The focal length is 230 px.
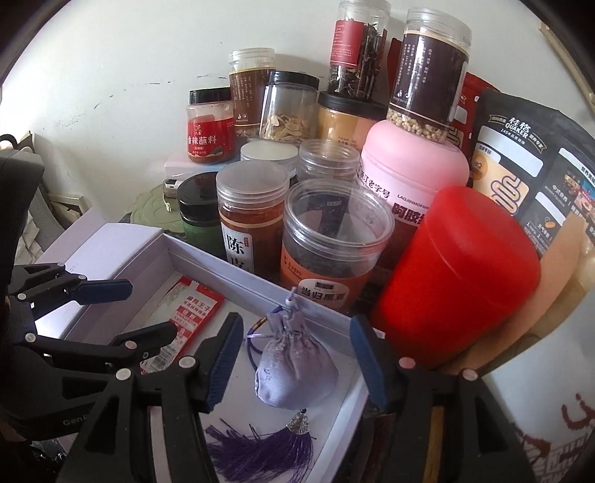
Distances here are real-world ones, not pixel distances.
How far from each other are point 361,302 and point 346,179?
126mm

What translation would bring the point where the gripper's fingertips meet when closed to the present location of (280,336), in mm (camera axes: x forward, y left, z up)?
(30, 12, -21)

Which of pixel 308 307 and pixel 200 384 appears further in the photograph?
pixel 308 307

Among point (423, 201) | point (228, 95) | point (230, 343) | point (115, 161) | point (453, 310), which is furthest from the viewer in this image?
point (115, 161)

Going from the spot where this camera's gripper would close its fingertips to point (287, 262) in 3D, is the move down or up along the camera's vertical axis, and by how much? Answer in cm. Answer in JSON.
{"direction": "up", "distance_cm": 3.2}

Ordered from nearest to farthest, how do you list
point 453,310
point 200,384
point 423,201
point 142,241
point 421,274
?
point 200,384
point 453,310
point 421,274
point 423,201
point 142,241

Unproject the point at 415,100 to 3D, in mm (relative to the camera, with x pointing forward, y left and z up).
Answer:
(130, -95, 123)

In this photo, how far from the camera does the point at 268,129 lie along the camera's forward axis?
223mm

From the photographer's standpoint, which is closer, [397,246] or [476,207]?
[476,207]

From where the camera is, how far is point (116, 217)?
51.6 centimetres

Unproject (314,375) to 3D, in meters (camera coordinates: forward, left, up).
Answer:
(0.148, -0.013, -0.085)

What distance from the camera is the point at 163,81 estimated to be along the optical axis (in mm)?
250

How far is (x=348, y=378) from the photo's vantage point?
177 mm

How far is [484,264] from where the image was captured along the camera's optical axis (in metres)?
0.093

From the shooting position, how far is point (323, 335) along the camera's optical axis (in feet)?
0.611

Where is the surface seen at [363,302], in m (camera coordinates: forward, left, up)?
(0.231, -0.072, -0.048)

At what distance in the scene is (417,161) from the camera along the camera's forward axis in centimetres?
14.8

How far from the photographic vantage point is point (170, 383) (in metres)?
0.060

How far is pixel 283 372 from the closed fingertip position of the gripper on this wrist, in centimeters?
4.6

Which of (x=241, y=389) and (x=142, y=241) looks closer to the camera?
(x=241, y=389)

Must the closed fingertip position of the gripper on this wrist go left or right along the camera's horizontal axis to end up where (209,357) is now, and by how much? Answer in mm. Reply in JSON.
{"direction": "left", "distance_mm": 35}

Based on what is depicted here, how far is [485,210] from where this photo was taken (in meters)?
0.112

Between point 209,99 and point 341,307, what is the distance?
0.293m

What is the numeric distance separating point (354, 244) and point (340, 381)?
0.120 m

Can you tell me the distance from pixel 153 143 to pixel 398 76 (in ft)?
1.380

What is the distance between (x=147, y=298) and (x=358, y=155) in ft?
0.862

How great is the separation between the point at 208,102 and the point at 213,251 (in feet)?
0.643
